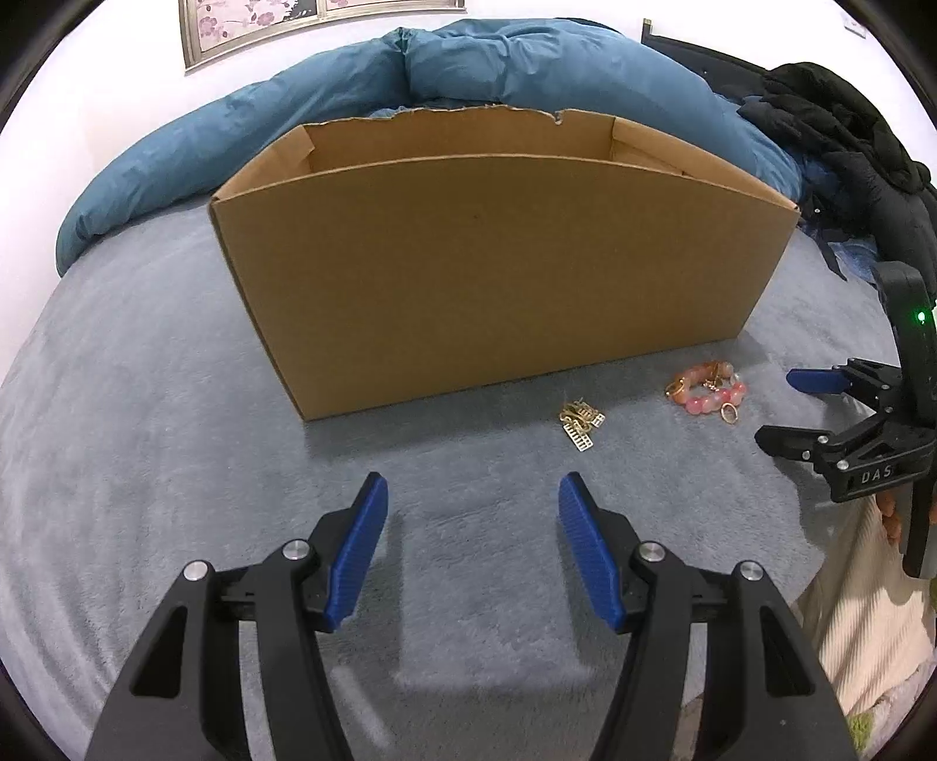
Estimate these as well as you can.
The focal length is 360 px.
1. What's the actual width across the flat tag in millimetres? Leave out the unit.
18
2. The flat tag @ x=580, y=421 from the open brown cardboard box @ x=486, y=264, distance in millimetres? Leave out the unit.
87
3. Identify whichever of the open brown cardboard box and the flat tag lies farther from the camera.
flat tag
